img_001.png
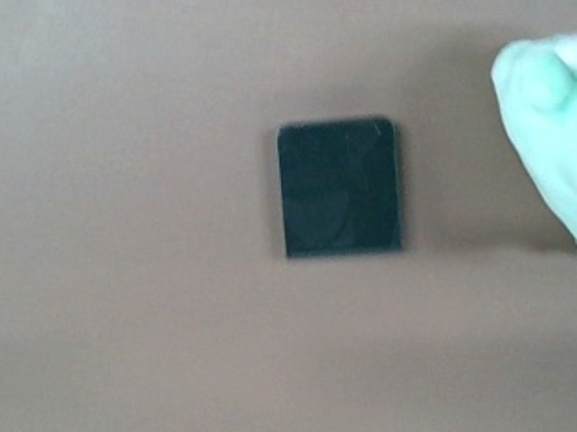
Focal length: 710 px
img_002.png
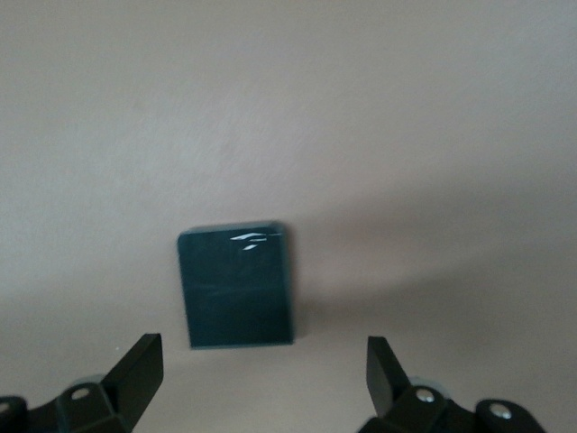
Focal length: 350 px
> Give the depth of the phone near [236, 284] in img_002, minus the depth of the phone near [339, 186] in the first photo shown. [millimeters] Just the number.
-197
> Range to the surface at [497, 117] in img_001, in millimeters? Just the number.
432
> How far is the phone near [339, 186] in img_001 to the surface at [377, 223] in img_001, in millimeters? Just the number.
32
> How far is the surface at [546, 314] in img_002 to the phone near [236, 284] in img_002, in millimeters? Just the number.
208
